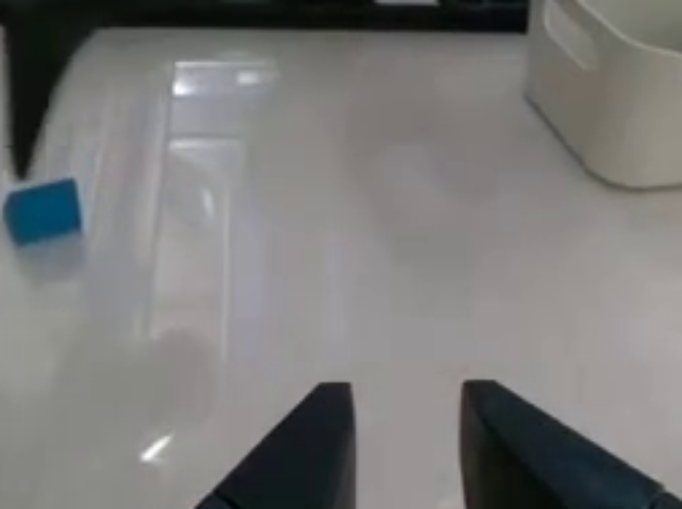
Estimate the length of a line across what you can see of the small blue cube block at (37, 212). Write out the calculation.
Actual span ≈ 3.3 cm
Edge pixels: (4, 220), (80, 204)
Span in pixels = √((80 − 4)² + (220 − 204)²) = 78 px
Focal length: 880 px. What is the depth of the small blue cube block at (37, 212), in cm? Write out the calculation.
Depth = focal length × actual span / span in pixels = 880 × 3.3 / 78 = 37.2 cm
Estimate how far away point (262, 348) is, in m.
0.354
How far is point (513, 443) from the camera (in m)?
0.086
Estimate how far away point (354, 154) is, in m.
0.463
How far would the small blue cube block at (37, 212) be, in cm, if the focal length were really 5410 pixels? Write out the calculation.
Depth = focal length × actual span / span in pixels = 5410 × 3.3 / 78 = 228.9 cm
